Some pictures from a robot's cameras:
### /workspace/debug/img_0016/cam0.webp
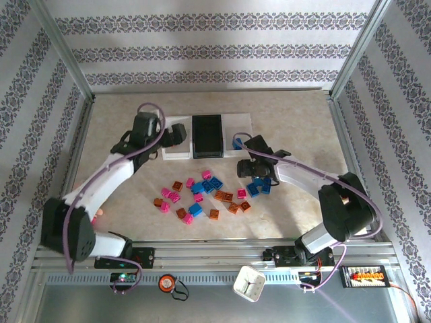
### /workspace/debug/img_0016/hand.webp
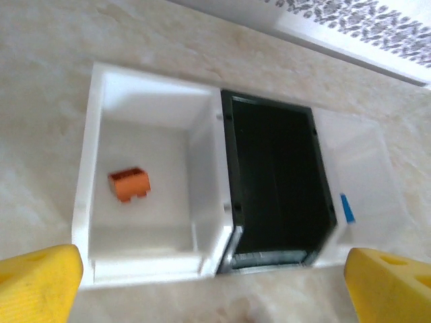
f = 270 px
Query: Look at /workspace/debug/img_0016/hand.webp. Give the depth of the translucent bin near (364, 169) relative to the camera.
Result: about 36.4 cm
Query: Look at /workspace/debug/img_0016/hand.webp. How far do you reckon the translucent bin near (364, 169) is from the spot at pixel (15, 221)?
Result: about 40.8 cm
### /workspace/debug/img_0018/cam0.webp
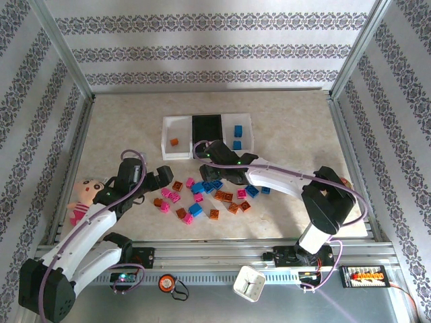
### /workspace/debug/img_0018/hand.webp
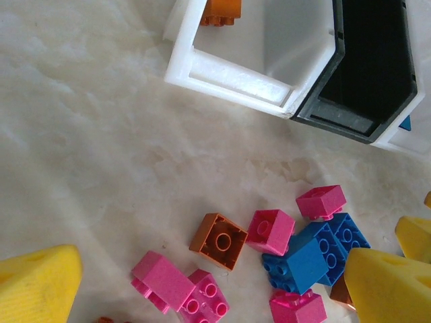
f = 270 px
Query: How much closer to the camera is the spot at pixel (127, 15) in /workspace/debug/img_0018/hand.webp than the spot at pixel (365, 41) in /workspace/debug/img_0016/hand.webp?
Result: 30.6 cm
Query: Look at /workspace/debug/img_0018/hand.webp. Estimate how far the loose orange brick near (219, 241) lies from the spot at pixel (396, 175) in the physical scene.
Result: about 29.6 cm
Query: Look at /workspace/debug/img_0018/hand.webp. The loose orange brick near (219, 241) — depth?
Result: about 20.3 cm
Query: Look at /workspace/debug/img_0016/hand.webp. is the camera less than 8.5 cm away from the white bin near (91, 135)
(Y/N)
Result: N
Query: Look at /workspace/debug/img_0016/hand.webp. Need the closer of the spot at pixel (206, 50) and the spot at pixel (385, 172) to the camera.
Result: the spot at pixel (385, 172)
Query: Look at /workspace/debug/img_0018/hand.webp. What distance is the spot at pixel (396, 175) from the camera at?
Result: about 35.9 cm
